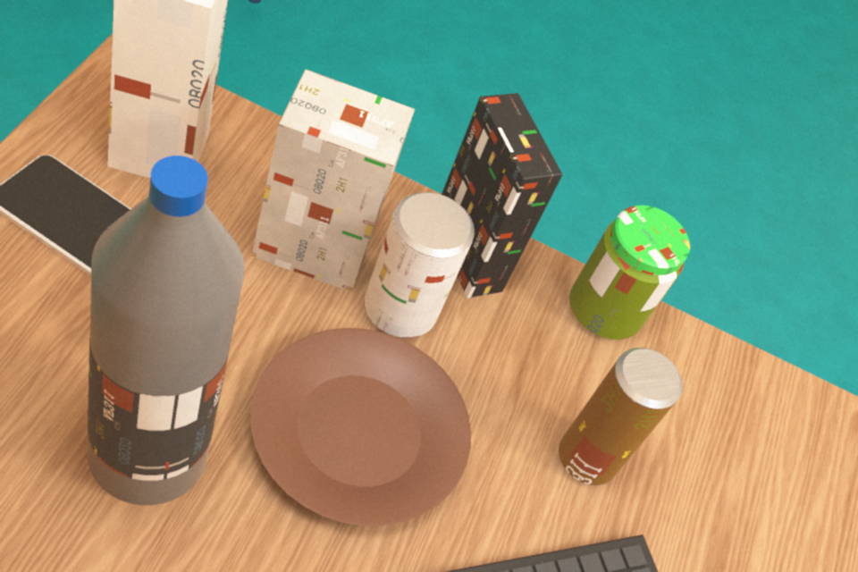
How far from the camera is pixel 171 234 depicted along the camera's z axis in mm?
607

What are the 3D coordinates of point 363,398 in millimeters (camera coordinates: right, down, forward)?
(-53, 91, 905)

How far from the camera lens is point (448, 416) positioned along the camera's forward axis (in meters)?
0.905

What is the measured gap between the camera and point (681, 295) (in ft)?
7.100

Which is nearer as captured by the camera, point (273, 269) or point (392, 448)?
point (392, 448)

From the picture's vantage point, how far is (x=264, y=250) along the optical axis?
0.956 meters

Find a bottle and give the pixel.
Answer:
[160,337]

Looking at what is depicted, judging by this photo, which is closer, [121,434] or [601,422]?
[121,434]

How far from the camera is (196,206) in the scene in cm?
59.9

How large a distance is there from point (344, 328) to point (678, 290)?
1.363 meters

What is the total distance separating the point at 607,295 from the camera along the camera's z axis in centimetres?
96.6

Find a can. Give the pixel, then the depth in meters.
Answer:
(619,416), 0.832 meters

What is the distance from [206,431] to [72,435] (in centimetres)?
12.6

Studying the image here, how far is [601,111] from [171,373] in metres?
1.890

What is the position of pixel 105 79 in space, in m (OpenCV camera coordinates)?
(-0.304, -0.194, 1.047)

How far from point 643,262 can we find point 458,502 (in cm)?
25.0

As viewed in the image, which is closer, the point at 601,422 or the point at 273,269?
the point at 601,422

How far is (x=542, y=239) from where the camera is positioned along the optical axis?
7.081ft

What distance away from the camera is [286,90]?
222.5 cm
